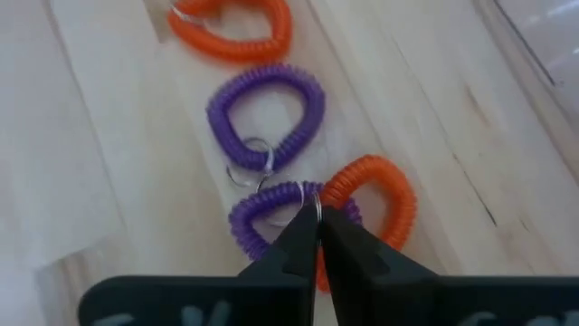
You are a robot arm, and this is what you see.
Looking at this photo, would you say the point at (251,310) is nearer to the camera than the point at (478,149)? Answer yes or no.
yes

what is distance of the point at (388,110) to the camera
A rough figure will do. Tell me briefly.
Around 14 cm.

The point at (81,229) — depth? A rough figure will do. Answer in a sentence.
It's roughly 13 cm from the lens.

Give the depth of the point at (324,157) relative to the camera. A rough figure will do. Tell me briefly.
14 cm from the camera.

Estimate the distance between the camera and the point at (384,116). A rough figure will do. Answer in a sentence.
I'd say 14 cm.

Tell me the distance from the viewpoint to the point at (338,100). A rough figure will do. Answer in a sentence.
The point at (338,100) sits about 14 cm away.

